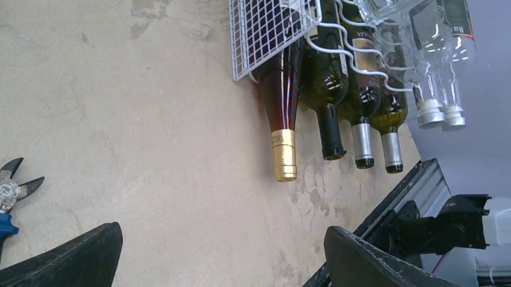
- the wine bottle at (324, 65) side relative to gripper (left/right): Right.
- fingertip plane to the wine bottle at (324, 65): 36.0 cm.
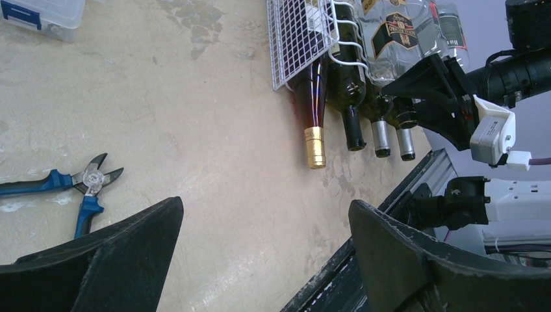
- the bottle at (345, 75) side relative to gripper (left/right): Right.
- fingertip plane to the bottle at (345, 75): 35.4 cm.
